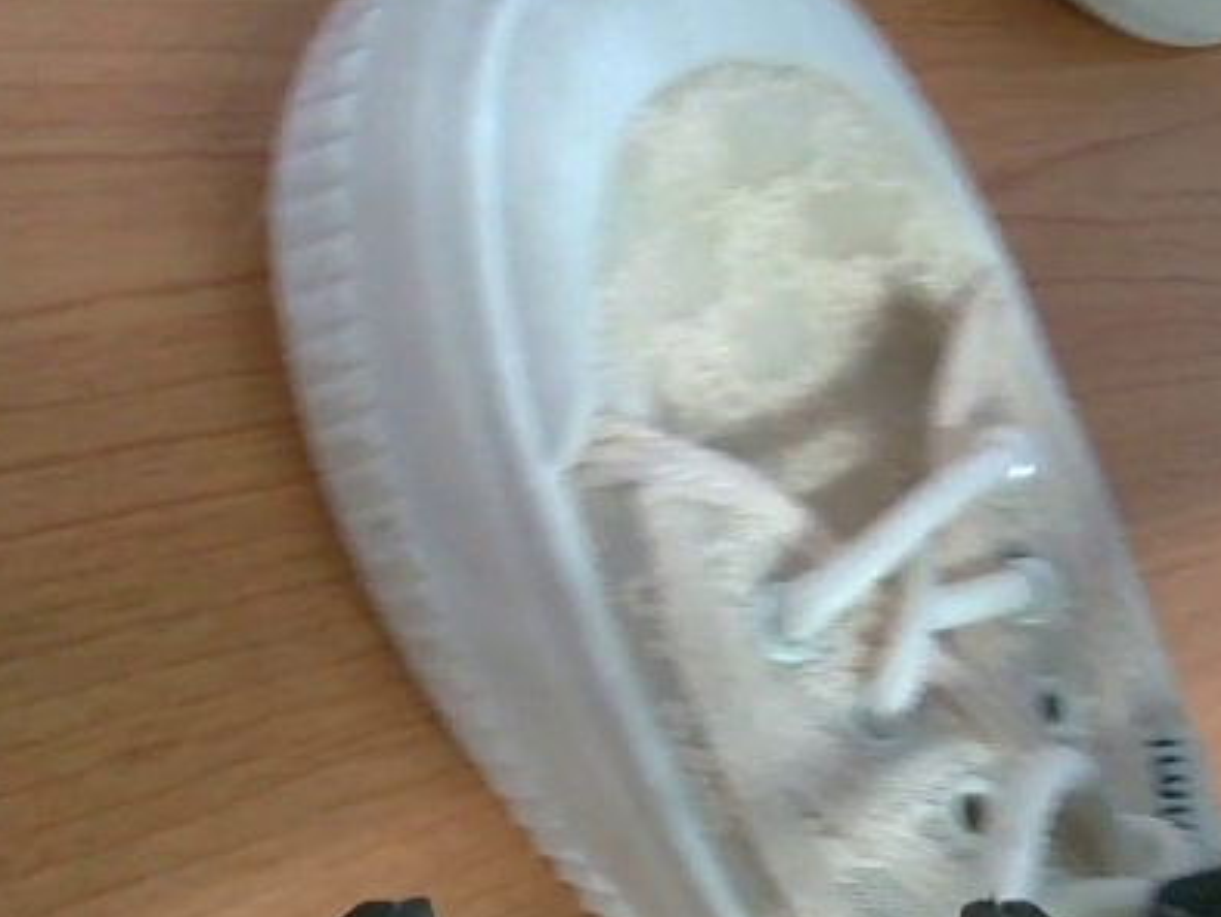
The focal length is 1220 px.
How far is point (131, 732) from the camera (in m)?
0.140
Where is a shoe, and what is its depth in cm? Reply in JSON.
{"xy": [720, 503], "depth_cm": 12.7}
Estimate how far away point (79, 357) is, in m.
0.144
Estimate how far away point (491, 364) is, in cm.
12.1
